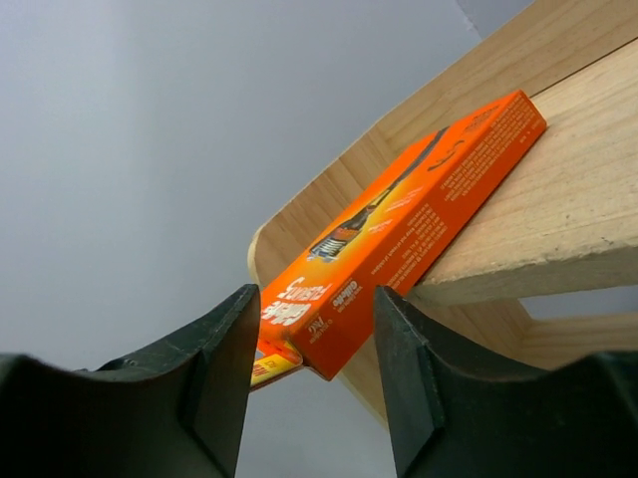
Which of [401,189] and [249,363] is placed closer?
[249,363]

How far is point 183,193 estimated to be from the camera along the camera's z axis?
0.472m

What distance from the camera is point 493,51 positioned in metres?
0.265

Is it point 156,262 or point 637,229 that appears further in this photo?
point 156,262

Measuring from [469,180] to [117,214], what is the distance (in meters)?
0.417

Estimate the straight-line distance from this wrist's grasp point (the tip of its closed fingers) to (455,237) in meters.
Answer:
0.073

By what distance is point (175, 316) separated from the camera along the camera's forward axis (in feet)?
1.582

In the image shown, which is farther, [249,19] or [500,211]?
[249,19]

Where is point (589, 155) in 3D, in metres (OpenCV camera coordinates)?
(0.106, -0.032, 0.151)

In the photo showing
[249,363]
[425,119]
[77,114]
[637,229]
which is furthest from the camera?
[77,114]

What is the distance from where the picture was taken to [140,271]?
471 millimetres

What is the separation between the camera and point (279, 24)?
469 mm

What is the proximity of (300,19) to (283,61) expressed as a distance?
0.179ft

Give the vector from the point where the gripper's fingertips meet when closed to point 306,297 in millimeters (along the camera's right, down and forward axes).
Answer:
(-1, 6, 14)

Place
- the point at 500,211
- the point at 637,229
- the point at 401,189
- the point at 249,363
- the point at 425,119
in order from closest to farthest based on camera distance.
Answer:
the point at 637,229 < the point at 249,363 < the point at 500,211 < the point at 401,189 < the point at 425,119

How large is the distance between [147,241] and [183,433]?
0.440 meters

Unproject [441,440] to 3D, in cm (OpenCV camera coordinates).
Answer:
(2.1, 3.4, 6.6)

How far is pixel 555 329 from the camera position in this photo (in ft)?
1.256

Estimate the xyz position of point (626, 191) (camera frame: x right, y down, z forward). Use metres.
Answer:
(0.094, -0.014, 0.118)

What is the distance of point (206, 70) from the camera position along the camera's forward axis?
18.27 inches

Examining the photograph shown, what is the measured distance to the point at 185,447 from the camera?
71 mm

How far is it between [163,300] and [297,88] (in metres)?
0.306

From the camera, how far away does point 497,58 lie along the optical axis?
0.266m

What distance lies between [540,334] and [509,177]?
275mm

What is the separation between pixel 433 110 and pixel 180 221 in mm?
313

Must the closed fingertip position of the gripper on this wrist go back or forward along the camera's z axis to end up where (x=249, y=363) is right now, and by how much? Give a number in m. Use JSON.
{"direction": "back", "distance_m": 0.021}

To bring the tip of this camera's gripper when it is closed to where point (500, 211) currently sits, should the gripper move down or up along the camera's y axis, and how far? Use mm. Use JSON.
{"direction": "up", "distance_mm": 30}
